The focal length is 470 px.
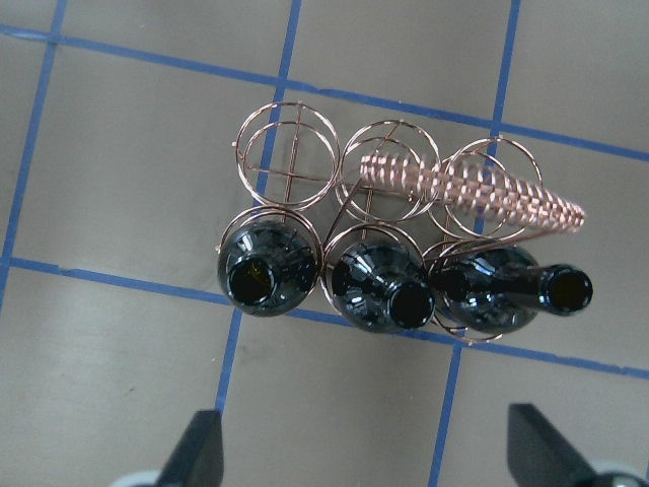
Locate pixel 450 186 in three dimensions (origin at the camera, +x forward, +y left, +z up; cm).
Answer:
(17.8, -4.6, 2.1)

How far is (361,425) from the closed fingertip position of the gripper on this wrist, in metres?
0.364

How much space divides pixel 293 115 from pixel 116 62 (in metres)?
0.194

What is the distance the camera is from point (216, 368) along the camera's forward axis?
0.491m

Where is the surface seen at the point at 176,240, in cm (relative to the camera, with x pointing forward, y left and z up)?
(49.1, 16.1, 0.0)

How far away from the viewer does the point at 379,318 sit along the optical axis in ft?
1.068

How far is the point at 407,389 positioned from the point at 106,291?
1.088ft

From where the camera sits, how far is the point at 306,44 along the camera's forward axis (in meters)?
0.499

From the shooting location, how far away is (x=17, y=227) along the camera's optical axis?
1.589 ft

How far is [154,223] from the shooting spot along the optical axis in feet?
1.610

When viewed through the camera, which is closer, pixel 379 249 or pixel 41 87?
pixel 379 249

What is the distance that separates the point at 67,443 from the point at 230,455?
0.555 ft

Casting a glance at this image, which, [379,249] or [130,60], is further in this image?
[130,60]

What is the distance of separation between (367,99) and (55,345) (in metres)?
0.416

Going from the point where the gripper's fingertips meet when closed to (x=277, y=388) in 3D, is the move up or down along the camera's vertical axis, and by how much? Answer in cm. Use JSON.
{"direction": "down", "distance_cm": 9.5}

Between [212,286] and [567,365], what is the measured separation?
1.284 feet

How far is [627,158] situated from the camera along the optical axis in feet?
1.686

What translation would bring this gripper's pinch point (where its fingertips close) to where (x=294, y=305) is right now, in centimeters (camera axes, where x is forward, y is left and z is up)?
(17.5, 3.6, 1.3)

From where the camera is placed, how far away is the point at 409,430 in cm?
49.9

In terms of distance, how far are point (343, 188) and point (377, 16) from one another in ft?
0.619

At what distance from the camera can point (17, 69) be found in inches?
19.14

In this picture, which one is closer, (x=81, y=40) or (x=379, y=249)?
(x=379, y=249)

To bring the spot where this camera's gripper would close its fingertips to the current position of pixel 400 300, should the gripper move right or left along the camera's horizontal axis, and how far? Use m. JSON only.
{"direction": "right", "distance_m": 0.026}

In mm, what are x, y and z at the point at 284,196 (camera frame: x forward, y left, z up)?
(496, 49, 47)

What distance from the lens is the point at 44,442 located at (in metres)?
0.483
